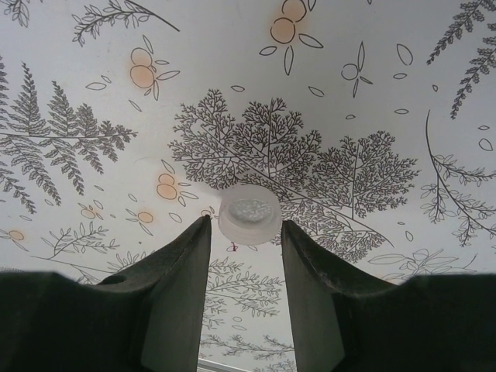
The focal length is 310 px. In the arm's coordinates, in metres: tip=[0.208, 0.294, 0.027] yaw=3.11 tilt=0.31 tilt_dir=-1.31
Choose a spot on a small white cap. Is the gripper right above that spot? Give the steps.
Small white cap: at (249, 215)
Going straight down, the gripper lands at: (248, 205)
Error right in the image ≈ 0.000 m
Error up in the image ≈ -0.006 m
Image right, in the arm's axes = (cos(yaw), sin(yaw)) = (cos(3.11), sin(3.11)) = (-1.000, 0.032)
Image up, in the arm's axes = (-sin(yaw), cos(yaw)) = (-0.032, -1.000)
Move = error right × image right + error up × image up = 0.000 × (-1.000, 0.032) + (-0.006) × (-0.032, -1.000) = (0.000, 0.006) m
Goal = tip + move = (0.208, 0.294) + (0.000, 0.006) = (0.208, 0.300) m
Length of the move = √(0.000² + 0.006²) = 0.006 m
Lined up (within 0.02 m)? 0.006 < 0.02, so yes
